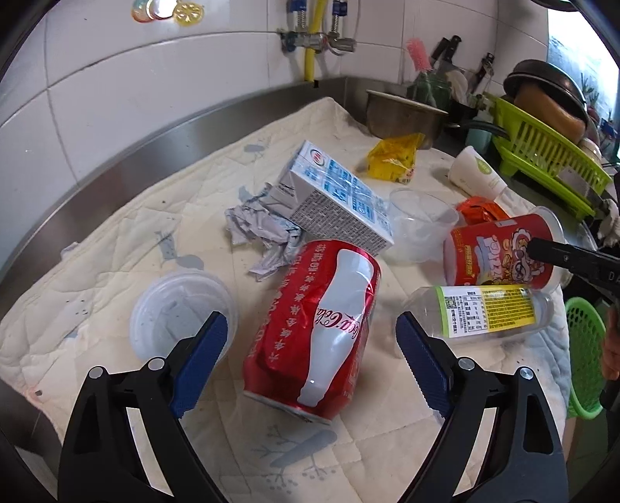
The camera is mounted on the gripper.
The red cola can at 304,357 is approximately 5.7 centimetres in width.
The estimated depth of the yellow plastic wrapper at 392,158 from the camera is 30.6 centimetres.
The 3D distance between the yellow plastic wrapper at 392,158 and the red cola can at 304,357 comes to 29.5 centimetres.
